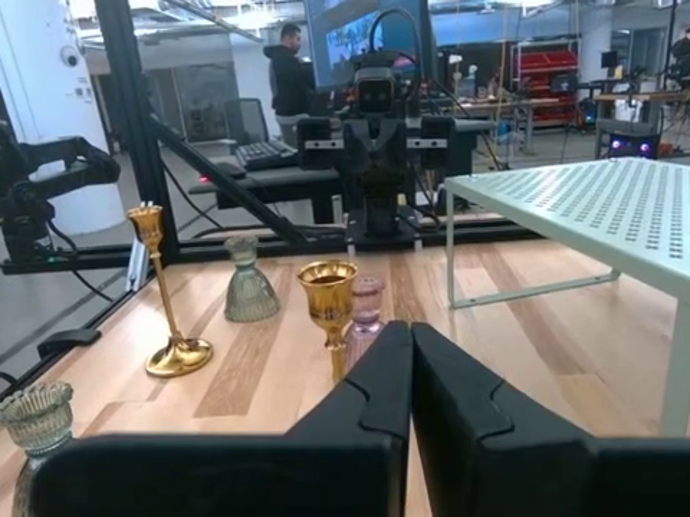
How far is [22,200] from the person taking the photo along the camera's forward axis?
29.64 inches

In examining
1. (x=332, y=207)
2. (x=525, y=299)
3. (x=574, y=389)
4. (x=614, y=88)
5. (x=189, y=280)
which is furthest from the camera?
(x=614, y=88)

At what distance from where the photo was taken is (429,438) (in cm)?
8.2

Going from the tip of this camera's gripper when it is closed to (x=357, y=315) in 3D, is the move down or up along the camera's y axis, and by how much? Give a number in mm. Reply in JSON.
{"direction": "down", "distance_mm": 29}

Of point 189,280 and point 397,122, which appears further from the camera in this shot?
point 189,280

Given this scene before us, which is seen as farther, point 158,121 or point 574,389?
point 158,121

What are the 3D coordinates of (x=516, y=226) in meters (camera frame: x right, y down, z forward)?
(0.287, -0.054, 0.764)

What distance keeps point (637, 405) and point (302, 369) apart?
0.28m

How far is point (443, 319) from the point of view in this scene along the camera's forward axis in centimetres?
51.1

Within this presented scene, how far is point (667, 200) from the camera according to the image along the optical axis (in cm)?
33.8

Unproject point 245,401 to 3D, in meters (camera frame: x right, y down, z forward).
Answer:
(-0.085, 0.123, 0.405)

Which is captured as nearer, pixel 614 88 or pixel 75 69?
pixel 75 69

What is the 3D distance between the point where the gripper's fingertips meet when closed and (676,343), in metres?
0.18

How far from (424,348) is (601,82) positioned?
4793 millimetres

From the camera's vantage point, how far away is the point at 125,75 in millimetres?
676

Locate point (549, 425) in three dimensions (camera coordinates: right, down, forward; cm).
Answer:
(2.6, 2.2, 5.8)

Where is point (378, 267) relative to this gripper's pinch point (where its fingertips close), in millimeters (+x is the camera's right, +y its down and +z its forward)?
(34, -6, 569)

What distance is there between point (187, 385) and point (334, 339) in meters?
0.24

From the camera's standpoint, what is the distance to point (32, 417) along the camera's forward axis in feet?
0.90

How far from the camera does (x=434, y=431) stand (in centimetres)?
7.8

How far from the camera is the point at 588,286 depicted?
553 millimetres

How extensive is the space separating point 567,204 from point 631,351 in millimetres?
171

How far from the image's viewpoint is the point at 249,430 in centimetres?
37.0

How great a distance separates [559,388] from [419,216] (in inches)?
18.16

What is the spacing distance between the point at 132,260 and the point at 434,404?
70.4 centimetres

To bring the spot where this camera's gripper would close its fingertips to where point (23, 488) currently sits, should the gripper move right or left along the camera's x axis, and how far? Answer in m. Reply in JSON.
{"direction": "left", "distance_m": 0.217}

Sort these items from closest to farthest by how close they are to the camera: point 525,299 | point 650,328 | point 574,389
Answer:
point 574,389 → point 650,328 → point 525,299
